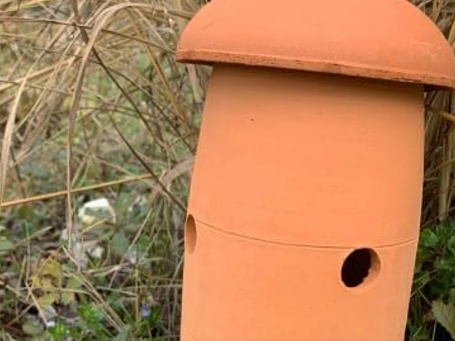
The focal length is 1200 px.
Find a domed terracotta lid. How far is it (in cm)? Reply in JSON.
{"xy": [319, 31], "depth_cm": 68.7}
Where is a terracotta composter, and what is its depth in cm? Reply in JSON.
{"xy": [303, 213], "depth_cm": 72.5}
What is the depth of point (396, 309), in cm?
77.2
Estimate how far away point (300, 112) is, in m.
0.716
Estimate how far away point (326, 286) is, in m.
0.736
